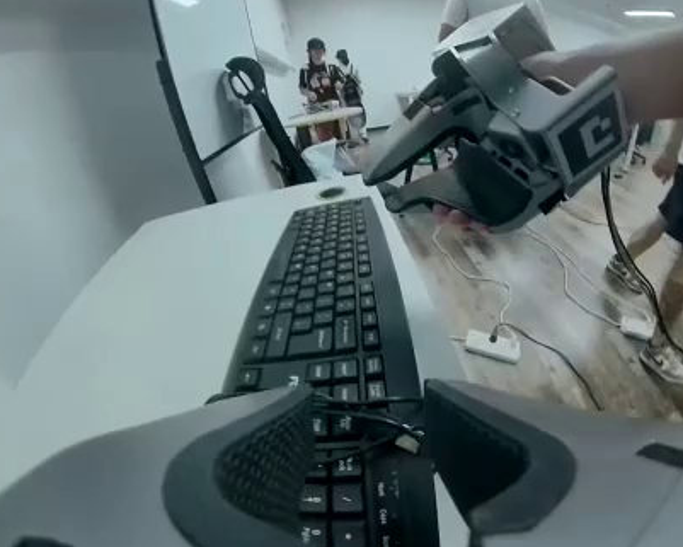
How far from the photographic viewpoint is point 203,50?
2.246 feet

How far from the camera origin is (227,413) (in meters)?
0.067

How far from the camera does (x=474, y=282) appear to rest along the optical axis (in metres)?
1.302

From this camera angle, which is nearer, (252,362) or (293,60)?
(252,362)

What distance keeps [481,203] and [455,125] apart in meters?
0.061

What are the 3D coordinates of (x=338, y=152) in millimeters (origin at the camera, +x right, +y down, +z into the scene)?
(-28, -727, 1460)

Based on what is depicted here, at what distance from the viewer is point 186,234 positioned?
0.478 meters

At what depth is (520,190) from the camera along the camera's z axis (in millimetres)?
145

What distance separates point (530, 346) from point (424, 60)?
4.892m

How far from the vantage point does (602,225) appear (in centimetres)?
141.4

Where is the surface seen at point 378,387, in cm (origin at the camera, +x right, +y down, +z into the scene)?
(2.4, 7.5, 15.9)

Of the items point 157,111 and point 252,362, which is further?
point 157,111

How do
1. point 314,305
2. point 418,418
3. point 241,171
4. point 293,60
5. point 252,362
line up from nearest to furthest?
point 418,418 → point 252,362 → point 314,305 → point 241,171 → point 293,60

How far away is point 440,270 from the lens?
4.676 ft

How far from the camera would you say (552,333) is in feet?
3.137

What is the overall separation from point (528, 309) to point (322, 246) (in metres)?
1.242

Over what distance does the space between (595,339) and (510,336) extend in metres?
0.439

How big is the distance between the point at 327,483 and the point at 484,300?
129.4 cm

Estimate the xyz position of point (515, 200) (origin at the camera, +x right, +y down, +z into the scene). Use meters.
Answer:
(0.118, -0.050, 0.150)

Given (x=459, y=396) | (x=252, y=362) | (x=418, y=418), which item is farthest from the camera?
(x=252, y=362)

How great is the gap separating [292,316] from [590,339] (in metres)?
1.372

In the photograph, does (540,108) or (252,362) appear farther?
(252,362)

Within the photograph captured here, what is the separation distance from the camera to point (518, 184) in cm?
14.6
